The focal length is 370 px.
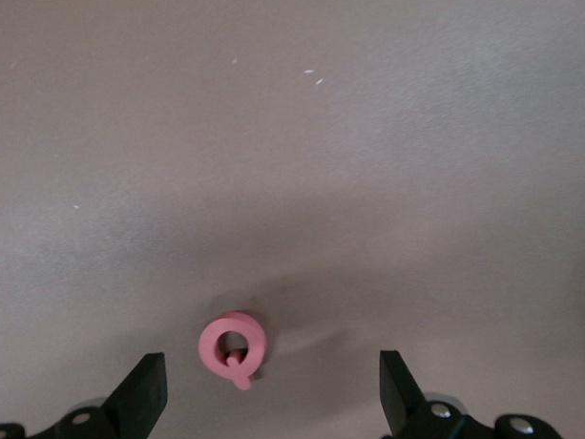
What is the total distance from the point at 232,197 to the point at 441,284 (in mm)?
112

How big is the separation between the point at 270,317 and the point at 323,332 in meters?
0.028

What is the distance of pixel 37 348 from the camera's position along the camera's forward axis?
20.1cm

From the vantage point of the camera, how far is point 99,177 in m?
0.187

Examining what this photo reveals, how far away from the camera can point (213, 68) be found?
17.7 cm

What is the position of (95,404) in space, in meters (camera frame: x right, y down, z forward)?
(-0.108, 0.102, 0.202)

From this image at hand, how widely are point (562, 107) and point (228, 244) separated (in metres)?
0.170

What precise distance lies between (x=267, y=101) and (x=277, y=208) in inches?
2.02

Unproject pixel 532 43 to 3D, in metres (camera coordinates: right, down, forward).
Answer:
(0.108, -0.080, 0.165)

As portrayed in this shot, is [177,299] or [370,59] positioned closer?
[370,59]

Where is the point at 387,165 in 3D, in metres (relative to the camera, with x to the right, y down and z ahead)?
(0.045, -0.026, 0.176)

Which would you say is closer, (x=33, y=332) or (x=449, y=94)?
(x=449, y=94)

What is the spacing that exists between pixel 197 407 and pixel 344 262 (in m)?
0.112

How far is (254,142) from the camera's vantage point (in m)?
0.179

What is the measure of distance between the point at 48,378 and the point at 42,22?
0.186 meters

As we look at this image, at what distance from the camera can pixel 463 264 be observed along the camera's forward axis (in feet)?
0.585

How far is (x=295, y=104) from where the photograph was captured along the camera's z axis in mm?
176

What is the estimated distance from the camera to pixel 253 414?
0.196 metres

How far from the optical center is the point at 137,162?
185 millimetres

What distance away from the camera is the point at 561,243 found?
17.4 cm
